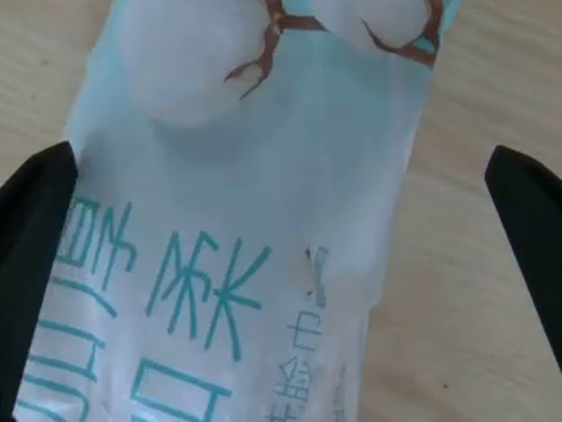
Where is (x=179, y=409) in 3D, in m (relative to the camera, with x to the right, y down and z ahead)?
(-0.022, 0.043, 0.116)

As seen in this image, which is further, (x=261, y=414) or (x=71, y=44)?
(x=71, y=44)

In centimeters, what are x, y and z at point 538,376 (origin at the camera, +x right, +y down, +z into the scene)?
(10.0, 6.4, 21.6)

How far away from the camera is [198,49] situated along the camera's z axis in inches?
4.92

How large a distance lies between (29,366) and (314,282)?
0.068 meters

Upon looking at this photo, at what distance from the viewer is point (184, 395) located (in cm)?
11.6

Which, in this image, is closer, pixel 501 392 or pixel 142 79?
pixel 142 79

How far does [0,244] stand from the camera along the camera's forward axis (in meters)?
0.085

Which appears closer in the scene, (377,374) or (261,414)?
(261,414)

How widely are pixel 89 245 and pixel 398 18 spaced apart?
93 mm

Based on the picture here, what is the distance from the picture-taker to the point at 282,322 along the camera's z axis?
0.119 m

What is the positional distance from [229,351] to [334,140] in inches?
2.12

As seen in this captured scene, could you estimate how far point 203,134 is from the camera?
0.122m

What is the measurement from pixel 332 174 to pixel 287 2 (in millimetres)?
44

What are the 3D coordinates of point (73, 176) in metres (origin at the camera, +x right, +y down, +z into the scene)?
(-0.048, -0.008, 0.120)

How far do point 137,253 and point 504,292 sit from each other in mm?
161

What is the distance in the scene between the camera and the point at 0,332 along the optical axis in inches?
3.20

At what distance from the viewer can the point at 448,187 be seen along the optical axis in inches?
8.92

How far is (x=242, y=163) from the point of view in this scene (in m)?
0.121

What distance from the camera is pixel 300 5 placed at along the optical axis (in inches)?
5.02

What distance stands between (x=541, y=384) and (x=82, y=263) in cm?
18.4
